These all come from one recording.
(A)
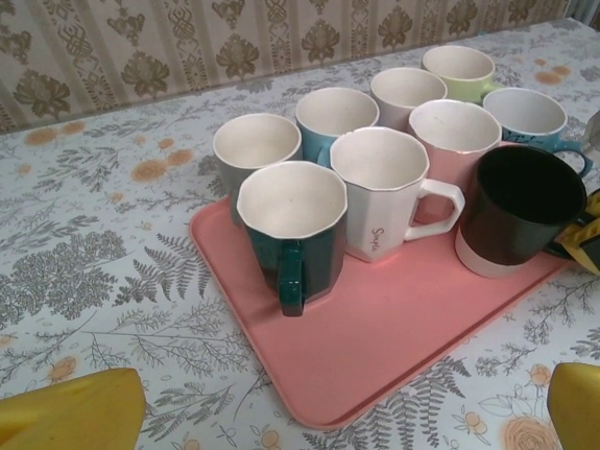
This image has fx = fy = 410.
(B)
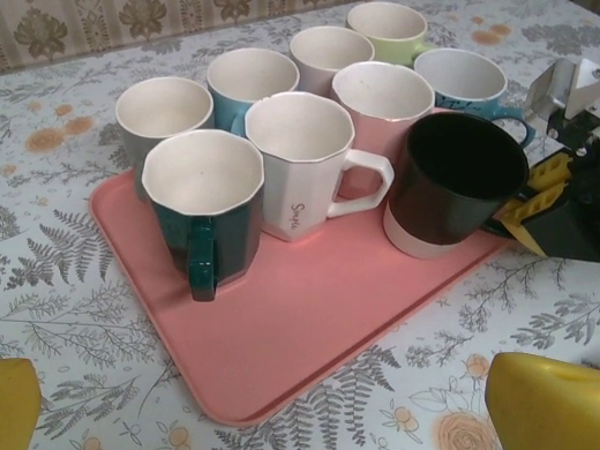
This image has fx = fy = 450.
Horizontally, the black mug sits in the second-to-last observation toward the right.
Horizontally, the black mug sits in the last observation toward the right.
